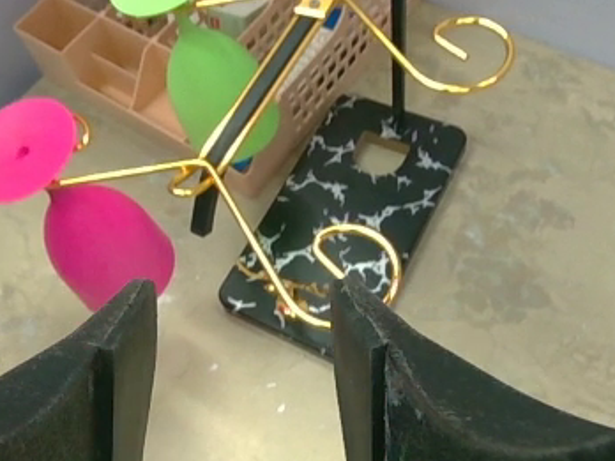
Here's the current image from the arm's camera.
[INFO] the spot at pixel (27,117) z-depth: 412 mm
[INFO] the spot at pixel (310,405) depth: 592 mm
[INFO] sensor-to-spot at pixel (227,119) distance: 399 mm
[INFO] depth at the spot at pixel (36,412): 77 mm
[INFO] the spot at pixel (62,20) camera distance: 764 mm
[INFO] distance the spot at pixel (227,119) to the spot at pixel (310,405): 291 mm
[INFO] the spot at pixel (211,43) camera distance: 507 mm
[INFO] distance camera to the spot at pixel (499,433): 71 mm
